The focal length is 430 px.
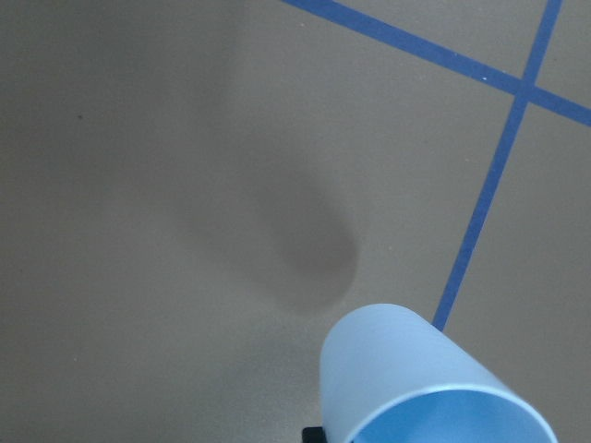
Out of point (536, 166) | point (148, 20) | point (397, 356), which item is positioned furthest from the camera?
point (536, 166)

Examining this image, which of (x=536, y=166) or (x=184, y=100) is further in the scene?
(x=536, y=166)

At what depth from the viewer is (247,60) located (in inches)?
8.77

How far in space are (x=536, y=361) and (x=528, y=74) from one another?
19.5 cm

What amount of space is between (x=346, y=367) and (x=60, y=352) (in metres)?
0.163

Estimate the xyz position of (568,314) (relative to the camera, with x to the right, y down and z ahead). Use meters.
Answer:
(0.191, 0.064, 0.299)

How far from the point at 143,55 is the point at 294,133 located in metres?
0.085

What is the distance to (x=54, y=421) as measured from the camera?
0.240m

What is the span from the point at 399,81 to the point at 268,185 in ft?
0.309

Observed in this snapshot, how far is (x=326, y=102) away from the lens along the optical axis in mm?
235

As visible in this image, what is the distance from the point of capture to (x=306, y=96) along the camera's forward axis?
232 mm

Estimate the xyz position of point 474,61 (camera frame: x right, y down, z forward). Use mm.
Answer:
(103, -94, 248)

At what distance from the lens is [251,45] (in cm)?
22.2

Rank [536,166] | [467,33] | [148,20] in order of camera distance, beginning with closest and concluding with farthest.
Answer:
[148,20]
[467,33]
[536,166]

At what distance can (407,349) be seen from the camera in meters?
0.160

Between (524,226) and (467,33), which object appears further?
(524,226)

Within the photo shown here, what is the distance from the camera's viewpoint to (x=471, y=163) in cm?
26.0

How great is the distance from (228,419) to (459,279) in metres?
0.169

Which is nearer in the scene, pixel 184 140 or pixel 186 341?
pixel 184 140

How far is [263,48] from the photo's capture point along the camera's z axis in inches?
8.78

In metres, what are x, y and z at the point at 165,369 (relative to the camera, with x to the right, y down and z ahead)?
(-0.075, 0.084, 0.247)

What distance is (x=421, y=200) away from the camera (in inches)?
10.17

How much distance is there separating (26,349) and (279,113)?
0.185 metres
